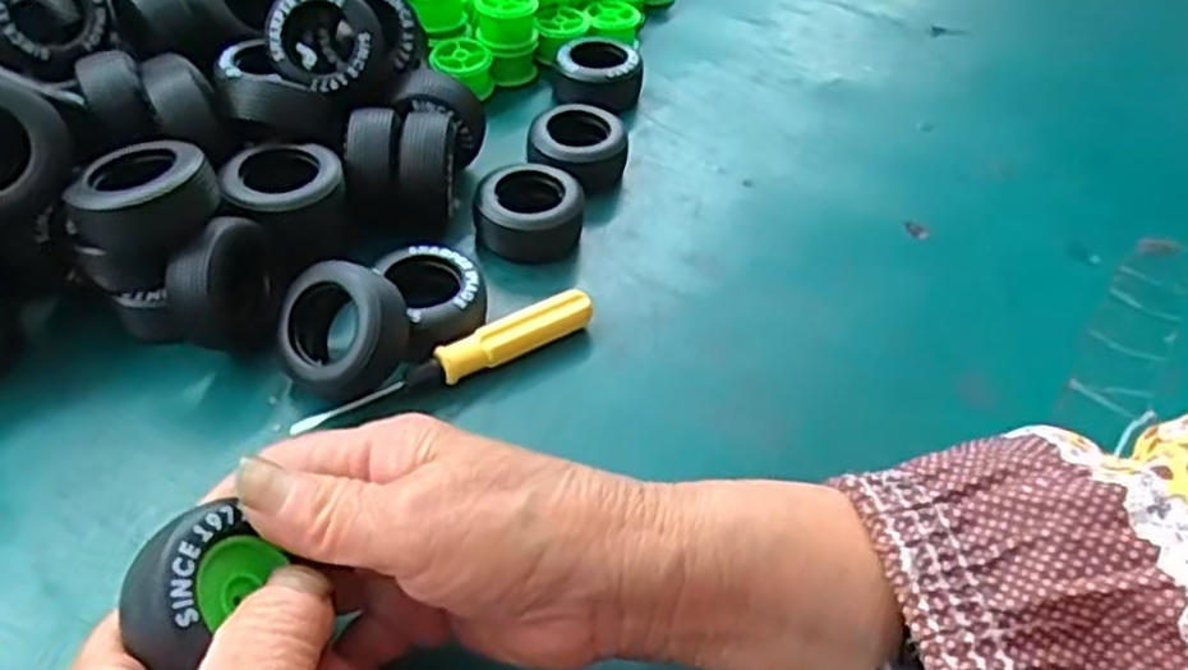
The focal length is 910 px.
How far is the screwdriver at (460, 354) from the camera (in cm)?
35.0
